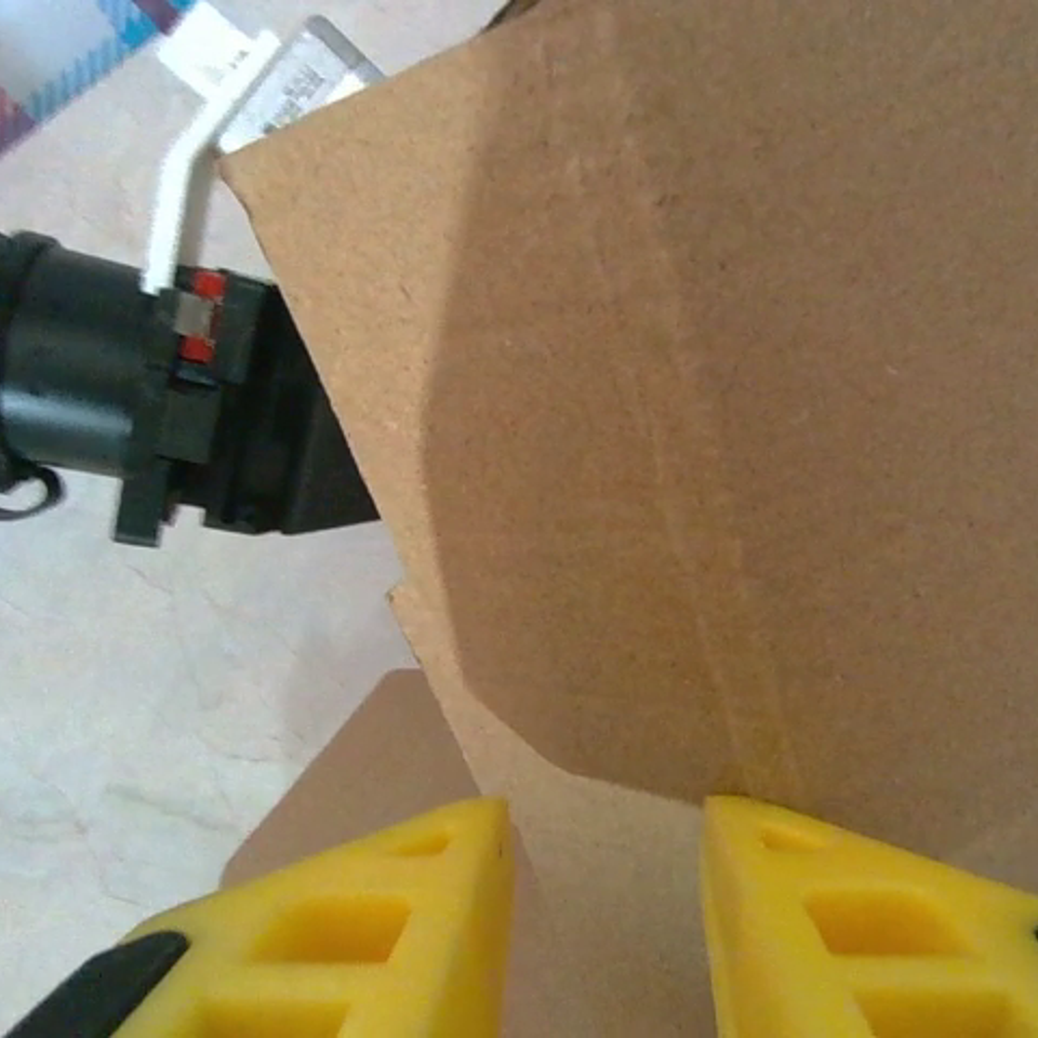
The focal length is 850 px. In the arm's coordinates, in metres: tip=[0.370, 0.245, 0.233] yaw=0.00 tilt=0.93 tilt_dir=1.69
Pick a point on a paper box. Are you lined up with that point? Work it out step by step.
Paper box: at (684, 297)
Where the gripper would land, going straight down: (708, 910)
Gap right in the picture: about 0.014 m, ignoring height (the point only appears left of the landing spot because of the viewpoint)
Gap up in the picture: about 0.036 m
Picture right, in the arm's axes = (cos(yaw), sin(yaw)) = (cos(0.00), sin(0.00)) = (1.000, 0.000)
Picture up, in the arm's axes = (-sin(yaw), cos(yaw)) = (0.000, 1.000)
Move = gap right * picture right + gap up * picture up = 0.014 * (1.000, 0.000) + 0.036 * (0.000, 1.000) = (0.014, 0.036) m
Target = tip + move = (0.370, 0.245) + (0.014, 0.036) = (0.384, 0.281) m
Distance to move = sqrt(0.014^2 + 0.036^2) = 0.039 m
Lined up (within 0.02 m)? 0.039 >= 0.02, so no
